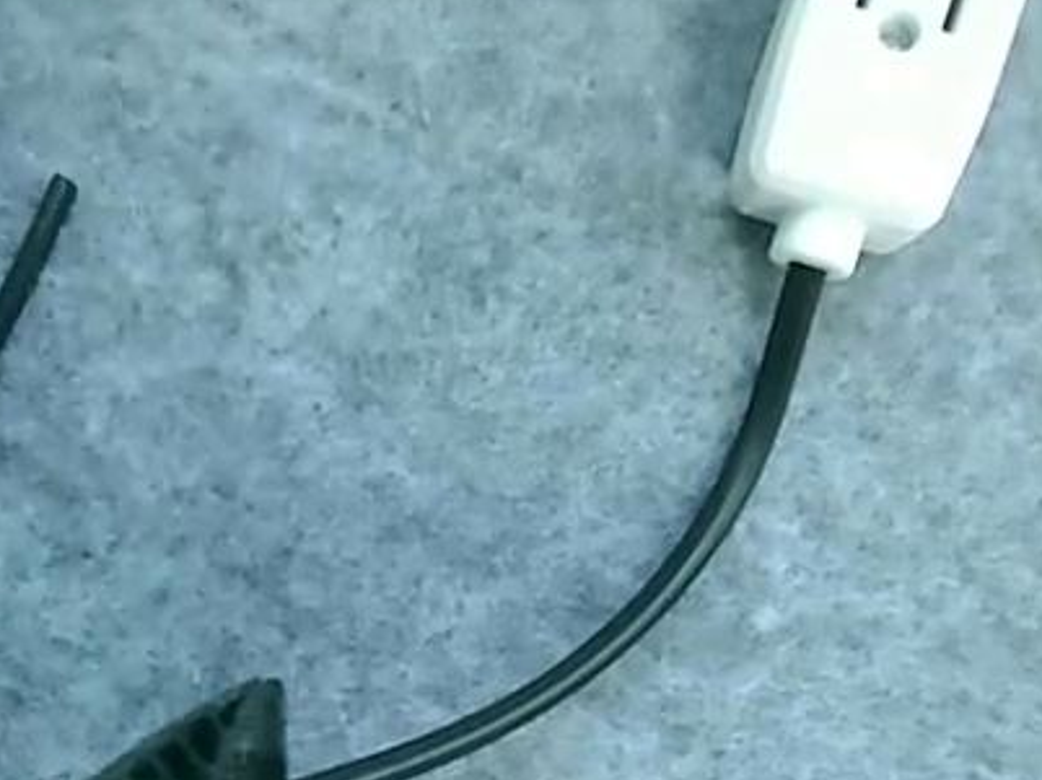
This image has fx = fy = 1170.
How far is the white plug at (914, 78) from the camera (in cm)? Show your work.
Actual size ≈ 3.0 cm
Edge pixels: (776, 30), (991, 105)
Size in the image = √((991 - 776)² + (105 - 30)²) = 228 px
Depth = focal length × actual size / size in the image = 1170 × 3.0 / 228 = 15.4 cm
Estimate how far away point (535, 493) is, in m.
0.16
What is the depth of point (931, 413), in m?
0.17
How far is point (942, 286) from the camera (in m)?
0.17
